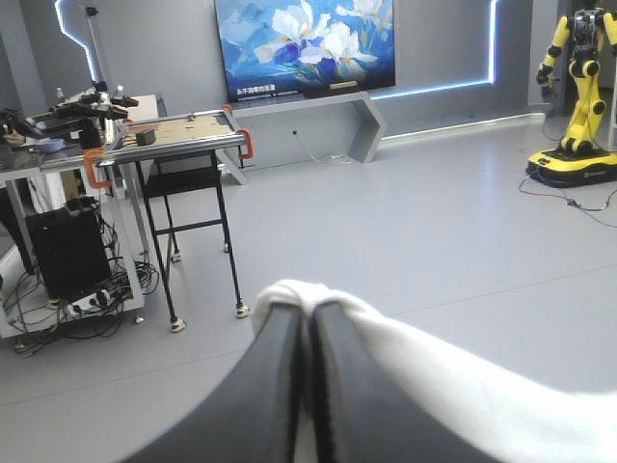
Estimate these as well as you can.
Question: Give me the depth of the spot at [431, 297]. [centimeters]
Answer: around 285.5 centimeters

